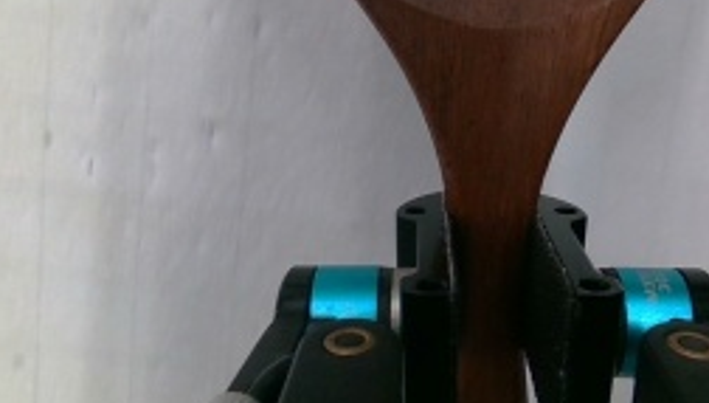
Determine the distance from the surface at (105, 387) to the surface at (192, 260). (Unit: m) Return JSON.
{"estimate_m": 0.039}
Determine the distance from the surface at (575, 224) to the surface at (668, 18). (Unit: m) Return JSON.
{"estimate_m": 0.070}
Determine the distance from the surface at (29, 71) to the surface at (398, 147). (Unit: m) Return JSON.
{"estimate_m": 0.086}
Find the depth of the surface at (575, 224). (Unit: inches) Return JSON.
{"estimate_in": 3.4}
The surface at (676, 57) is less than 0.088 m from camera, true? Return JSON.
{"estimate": false}
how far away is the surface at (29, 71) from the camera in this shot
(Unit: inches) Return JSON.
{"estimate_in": 5.9}
